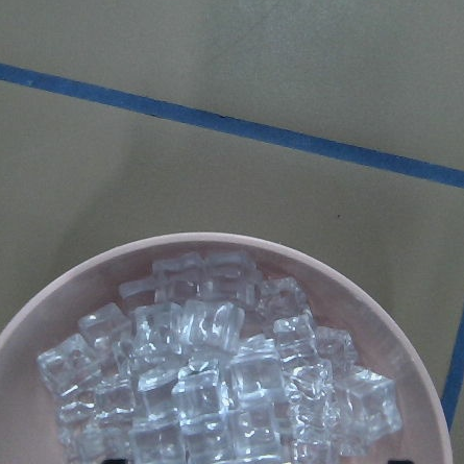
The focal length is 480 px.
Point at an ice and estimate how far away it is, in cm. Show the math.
Position in the image: (211, 325)
Edges: (180, 324), (240, 328)
Span in the image = sqrt((240 - 180)^2 + (328 - 324)^2) = 60 px
Real span: about 2.8 cm
Distance = focal length * real span / span in the image = 480 * 2.8 / 60 = 22.4 cm
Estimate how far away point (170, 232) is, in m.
0.292
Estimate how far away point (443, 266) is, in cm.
28.8
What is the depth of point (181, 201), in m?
0.292
